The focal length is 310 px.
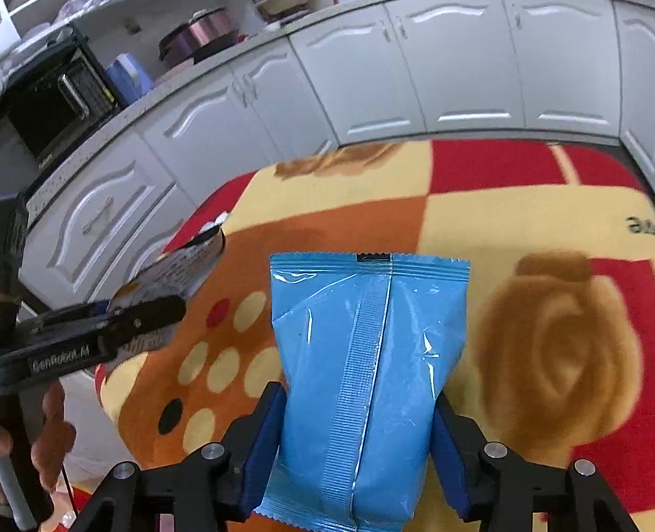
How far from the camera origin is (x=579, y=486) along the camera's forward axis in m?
0.042

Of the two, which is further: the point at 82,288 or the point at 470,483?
the point at 82,288

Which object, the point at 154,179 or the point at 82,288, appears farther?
the point at 154,179

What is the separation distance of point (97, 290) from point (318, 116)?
121.2 cm

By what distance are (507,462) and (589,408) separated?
98 millimetres

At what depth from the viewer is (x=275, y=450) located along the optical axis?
0.089 metres

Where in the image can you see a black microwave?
(33, 117)

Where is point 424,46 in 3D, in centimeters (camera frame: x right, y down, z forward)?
(36.5, -91.2, 100.8)

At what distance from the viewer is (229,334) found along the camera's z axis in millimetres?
242

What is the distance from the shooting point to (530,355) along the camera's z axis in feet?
0.450

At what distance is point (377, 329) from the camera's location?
0.107 meters

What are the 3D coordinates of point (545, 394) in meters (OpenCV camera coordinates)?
(0.109, 0.060, 0.120)

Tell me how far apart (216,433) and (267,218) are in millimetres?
232

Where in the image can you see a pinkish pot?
[202, 33]

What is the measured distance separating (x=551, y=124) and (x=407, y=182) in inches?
49.98

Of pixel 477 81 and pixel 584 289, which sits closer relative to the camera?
pixel 584 289

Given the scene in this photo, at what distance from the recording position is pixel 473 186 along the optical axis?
0.245m

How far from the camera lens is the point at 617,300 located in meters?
0.128

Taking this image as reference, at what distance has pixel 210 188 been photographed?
2.925ft
